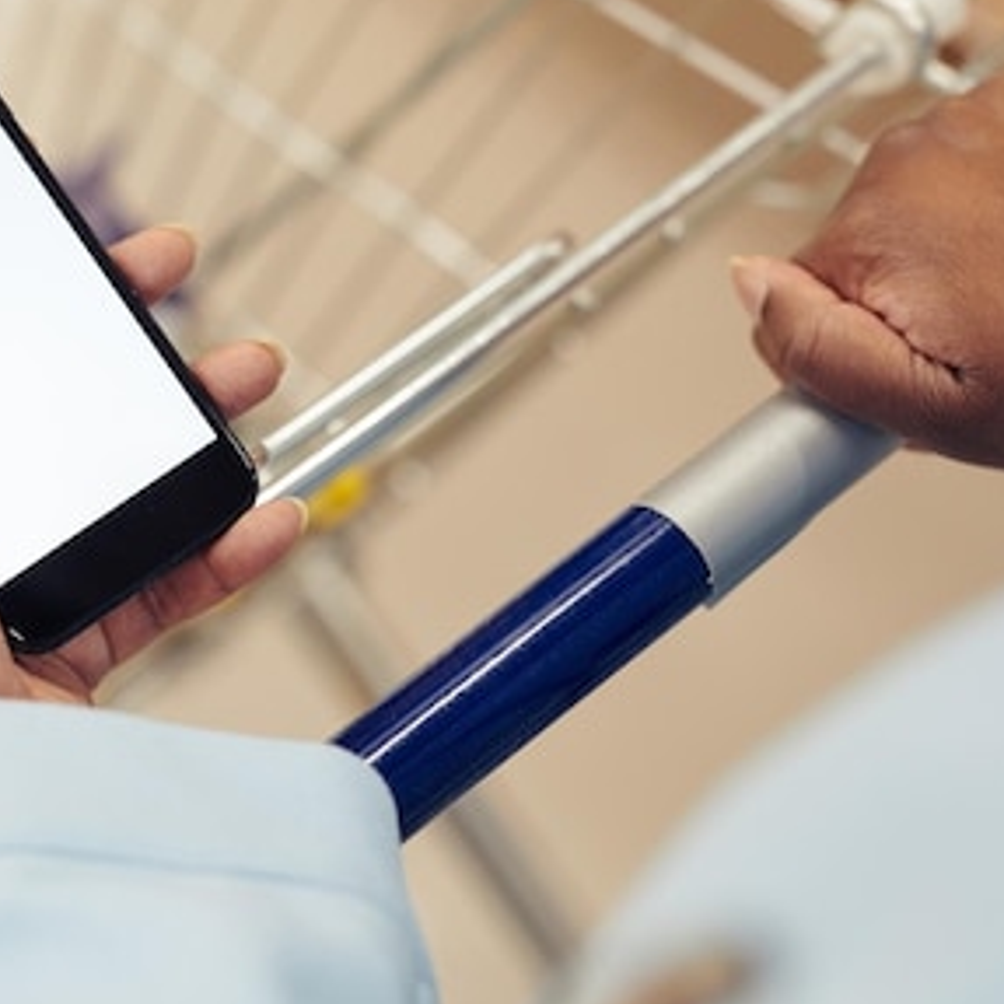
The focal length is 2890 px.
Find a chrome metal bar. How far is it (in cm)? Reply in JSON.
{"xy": [578, 271], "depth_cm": 66.0}
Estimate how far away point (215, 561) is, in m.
0.634
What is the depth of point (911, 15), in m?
0.716
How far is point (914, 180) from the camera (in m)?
0.634
